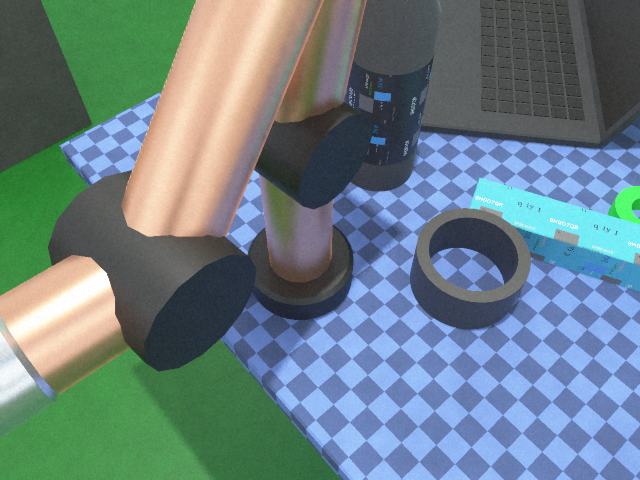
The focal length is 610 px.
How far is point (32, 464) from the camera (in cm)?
123.5
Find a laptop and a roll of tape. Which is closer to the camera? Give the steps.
Laptop: at (536, 70), depth: about 71.5 cm
Roll of tape: at (482, 240), depth: about 56.8 cm
Comparison: 56.8 < 71.5
Closer to the camera: roll of tape
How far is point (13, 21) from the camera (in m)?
1.441
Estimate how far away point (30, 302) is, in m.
0.278
